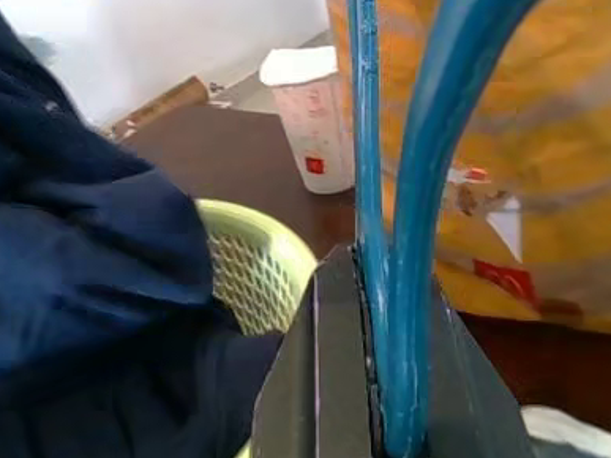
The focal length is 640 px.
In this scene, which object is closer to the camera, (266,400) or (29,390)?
(266,400)

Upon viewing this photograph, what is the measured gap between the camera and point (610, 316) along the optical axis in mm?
337

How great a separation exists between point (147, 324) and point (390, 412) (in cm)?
29.1

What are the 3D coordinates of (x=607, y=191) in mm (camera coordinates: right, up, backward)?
(140, 17, -292)

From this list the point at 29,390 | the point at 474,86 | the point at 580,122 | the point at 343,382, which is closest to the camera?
the point at 474,86

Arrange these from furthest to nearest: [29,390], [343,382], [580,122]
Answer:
[29,390] > [580,122] > [343,382]

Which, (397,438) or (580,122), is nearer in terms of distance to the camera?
(397,438)

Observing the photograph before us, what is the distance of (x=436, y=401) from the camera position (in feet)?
0.24

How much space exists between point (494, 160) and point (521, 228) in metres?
0.04

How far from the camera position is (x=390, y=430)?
68 mm

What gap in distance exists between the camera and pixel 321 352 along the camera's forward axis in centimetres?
7.8

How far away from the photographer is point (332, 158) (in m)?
0.56

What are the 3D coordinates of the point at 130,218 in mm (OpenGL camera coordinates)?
(-87, 6, -317)

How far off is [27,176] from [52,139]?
0.02 metres

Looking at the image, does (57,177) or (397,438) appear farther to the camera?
(57,177)

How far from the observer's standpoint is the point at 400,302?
64 mm

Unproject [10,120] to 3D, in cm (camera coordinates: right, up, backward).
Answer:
(-14.2, 5.2, -30.2)

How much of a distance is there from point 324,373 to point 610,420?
0.957 ft

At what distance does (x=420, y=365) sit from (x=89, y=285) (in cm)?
26.9

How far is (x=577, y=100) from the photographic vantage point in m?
0.27

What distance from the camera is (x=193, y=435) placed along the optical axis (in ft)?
1.03

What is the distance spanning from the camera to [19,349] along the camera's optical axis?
317mm
